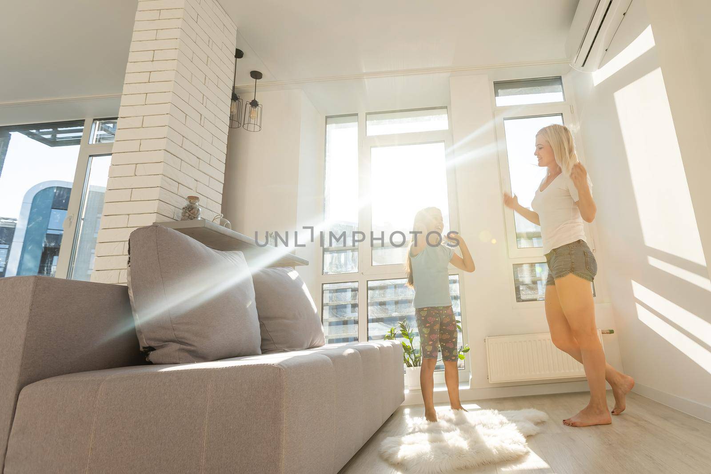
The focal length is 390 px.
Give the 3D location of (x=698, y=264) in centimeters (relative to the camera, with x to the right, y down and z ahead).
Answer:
(172, 14, 198)

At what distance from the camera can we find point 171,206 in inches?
88.6

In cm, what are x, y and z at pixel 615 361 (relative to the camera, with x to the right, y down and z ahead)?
(193, 92, 292)

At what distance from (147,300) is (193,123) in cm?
168

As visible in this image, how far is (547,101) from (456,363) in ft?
8.74

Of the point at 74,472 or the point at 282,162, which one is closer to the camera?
the point at 74,472

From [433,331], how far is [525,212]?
35.6 inches

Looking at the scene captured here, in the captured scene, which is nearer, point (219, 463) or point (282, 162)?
point (219, 463)

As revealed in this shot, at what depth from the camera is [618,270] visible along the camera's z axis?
2879mm

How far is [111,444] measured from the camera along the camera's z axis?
0.78 metres

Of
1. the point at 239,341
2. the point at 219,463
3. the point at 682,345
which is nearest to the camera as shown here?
the point at 219,463

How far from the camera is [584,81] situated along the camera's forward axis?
10.8 ft

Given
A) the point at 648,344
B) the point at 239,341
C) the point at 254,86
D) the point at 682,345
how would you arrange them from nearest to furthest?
1. the point at 239,341
2. the point at 682,345
3. the point at 648,344
4. the point at 254,86

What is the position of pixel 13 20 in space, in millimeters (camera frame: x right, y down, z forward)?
(-2598, -1645, 2996)

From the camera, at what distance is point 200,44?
2.56 meters

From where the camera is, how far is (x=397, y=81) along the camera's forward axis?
3639 millimetres

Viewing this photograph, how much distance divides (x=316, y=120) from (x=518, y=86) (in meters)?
2.00

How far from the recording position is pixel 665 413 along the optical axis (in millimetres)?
2076

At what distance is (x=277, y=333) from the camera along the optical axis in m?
1.77

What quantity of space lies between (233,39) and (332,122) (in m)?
1.45

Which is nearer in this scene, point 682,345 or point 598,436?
point 598,436

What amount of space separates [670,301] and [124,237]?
3.05 m

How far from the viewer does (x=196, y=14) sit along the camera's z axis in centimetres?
252
